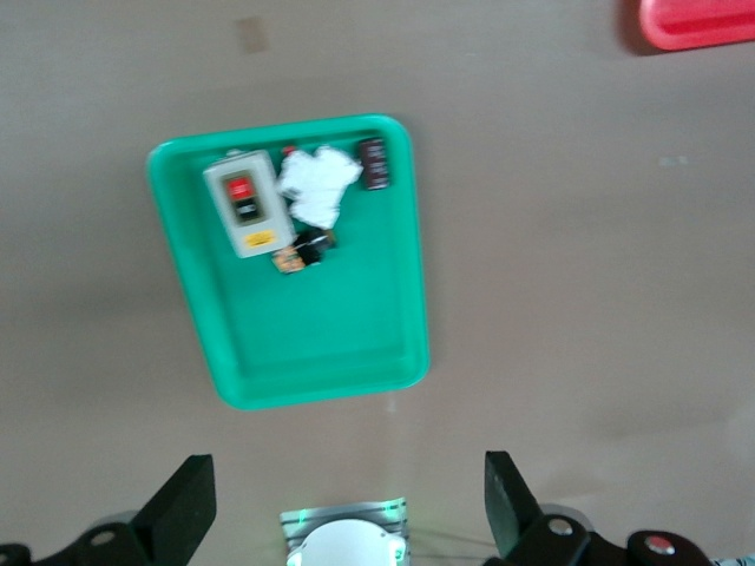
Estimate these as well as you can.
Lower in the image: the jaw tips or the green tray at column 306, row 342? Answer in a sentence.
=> The jaw tips are lower in the image.
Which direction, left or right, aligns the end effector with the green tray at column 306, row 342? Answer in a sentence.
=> Compared with the jaws, the green tray at column 306, row 342 is off to the left.
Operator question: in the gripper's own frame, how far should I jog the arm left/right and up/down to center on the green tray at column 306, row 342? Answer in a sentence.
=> In the gripper frame, pointing the fingers straight at the green tray at column 306, row 342 calls for a shift of 85 millimeters left and 42 millimeters down.
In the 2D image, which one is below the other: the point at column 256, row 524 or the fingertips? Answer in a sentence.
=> The point at column 256, row 524 appears below the fingertips in the 2D image.
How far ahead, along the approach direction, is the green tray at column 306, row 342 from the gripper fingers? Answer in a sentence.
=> The green tray at column 306, row 342 lies ahead of the gripper tips, along the gripper axis, by 410 millimeters.
